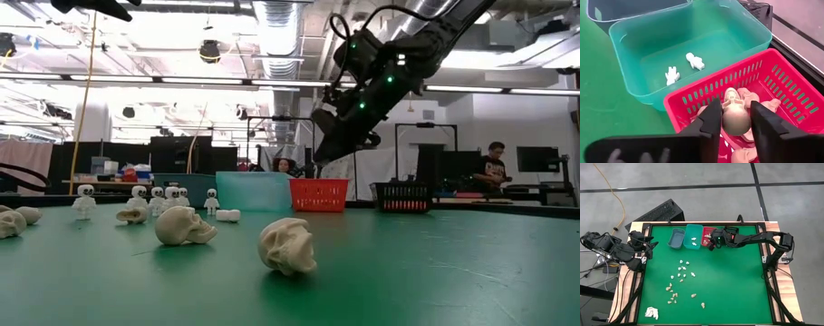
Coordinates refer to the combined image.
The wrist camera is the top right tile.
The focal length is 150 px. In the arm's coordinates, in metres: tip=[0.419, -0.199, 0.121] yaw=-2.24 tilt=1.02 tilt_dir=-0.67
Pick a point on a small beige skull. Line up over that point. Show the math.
Small beige skull: pixel (735, 118)
Spot straight below the gripper: (736, 106)
Gap right in the image: about -0.002 m
Gap up in the image: about -0.015 m
Image right, in the arm's axes = (cos(yaw), sin(yaw)) = (cos(-2.24), sin(-2.24)) = (-0.620, -0.784)
Image up, in the arm's axes = (-sin(yaw), cos(yaw)) = (0.784, -0.620)
Move = gap right * image right + gap up * image up = -0.002 * (-0.620, -0.784) + (-0.015) * (0.784, -0.620) = (-0.011, 0.011) m
Target = tip + move = (0.419, -0.199) + (-0.011, 0.011) = (0.408, -0.188) m
Distance to move = sqrt((-0.011)^2 + 0.011^2) = 0.016 m
Lined up before moving (within 0.02 m)? 0.016 < 0.02, so yes
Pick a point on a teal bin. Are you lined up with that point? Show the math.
Teal bin: pixel (631, 50)
Spot straight below the gripper: (736, 106)
Gap right in the image: about -0.149 m
Gap up in the image: about 0.121 m
Image right, in the arm's axes = (cos(yaw), sin(yaw)) = (cos(-2.24), sin(-2.24)) = (-0.620, -0.784)
Image up, in the arm's axes = (-sin(yaw), cos(yaw)) = (0.784, -0.620)
Move = gap right * image right + gap up * image up = -0.149 * (-0.620, -0.784) + 0.121 * (0.784, -0.620) = (0.187, 0.042) m
Target = tip + move = (0.419, -0.199) + (0.187, 0.042) = (0.606, -0.157) m
Distance to move = sqrt(0.187^2 + 0.042^2) = 0.192 m
Lined up (within 0.02 m)? 0.192 >= 0.02, so no
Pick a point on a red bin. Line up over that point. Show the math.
Red bin: pixel (811, 111)
Spot straight below the gripper: (736, 106)
Gap right in the image: about 0.094 m
Gap up in the image: about 0.026 m (as if seen from straight overhead; perspective puts the point's pixel below the landing spot)
Image right, in the arm's axes = (cos(yaw), sin(yaw)) = (cos(-2.24), sin(-2.24)) = (-0.620, -0.784)
Image up, in the arm's axes = (-sin(yaw), cos(yaw)) = (0.784, -0.620)
Move = gap right * image right + gap up * image up = 0.094 * (-0.620, -0.784) + 0.026 * (0.784, -0.620) = (-0.038, -0.090) m
Target = tip + move = (0.419, -0.199) + (-0.038, -0.090) = (0.381, -0.289) m
Distance to move = sqrt((-0.038)^2 + (-0.090)^2) = 0.098 m
Lined up before moving (within 0.02 m)? 0.098 >= 0.02, so no
